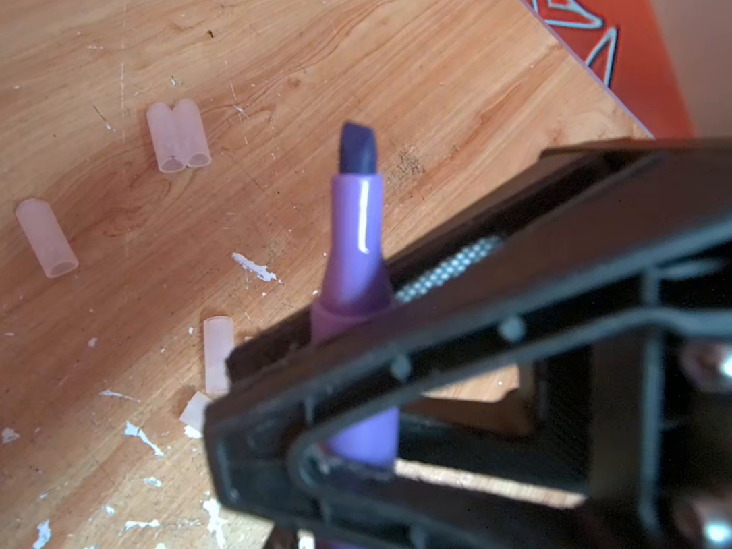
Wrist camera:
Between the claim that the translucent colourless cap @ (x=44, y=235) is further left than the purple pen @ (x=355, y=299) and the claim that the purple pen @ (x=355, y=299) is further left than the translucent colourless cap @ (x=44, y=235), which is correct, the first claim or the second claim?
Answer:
the first claim
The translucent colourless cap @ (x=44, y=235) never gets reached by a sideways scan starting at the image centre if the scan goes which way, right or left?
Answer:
right
